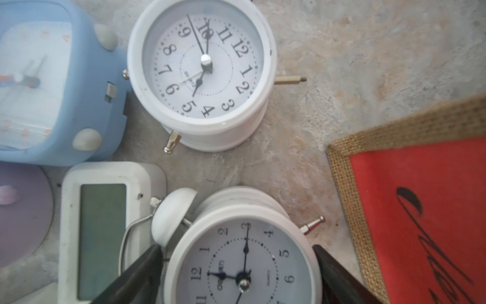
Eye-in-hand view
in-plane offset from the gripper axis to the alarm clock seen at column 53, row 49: Left 4.5 inches, up 3.7 inches.
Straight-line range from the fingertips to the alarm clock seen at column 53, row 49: 6.3 inches.
